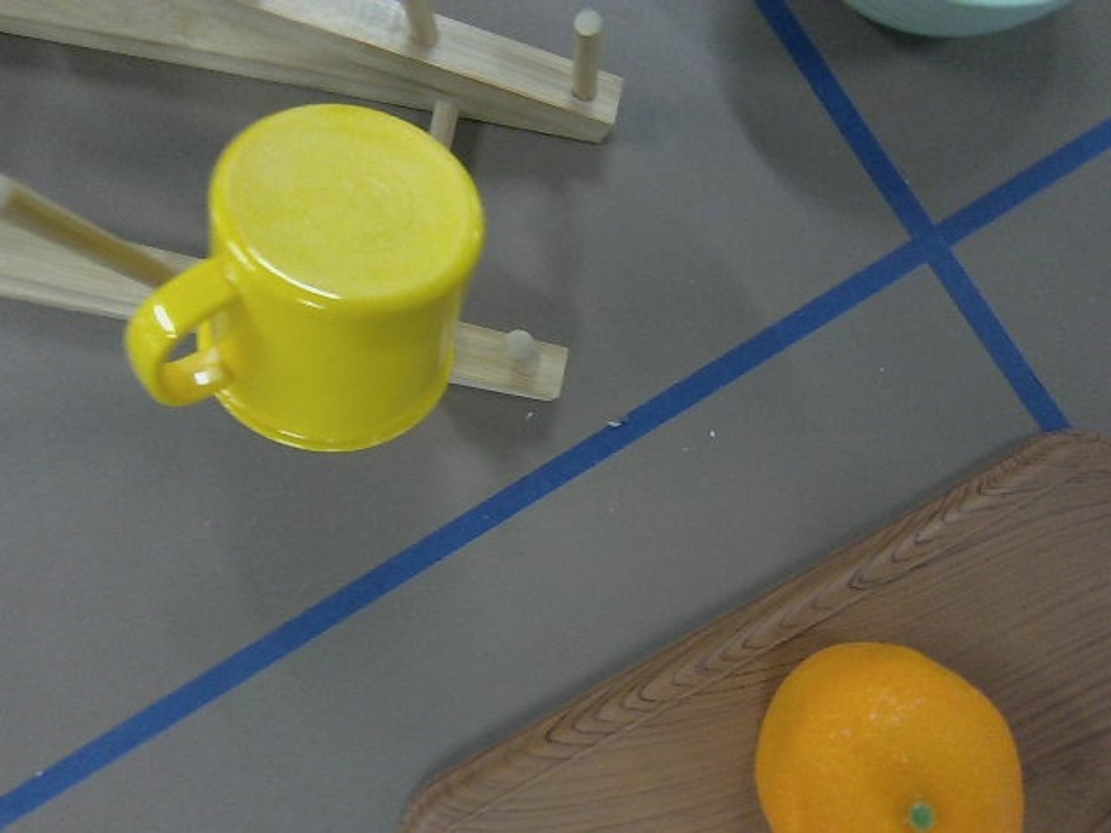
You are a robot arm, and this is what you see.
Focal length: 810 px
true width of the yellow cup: 63 millimeters.
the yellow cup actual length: 96 millimeters.
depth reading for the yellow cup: 187 millimeters.
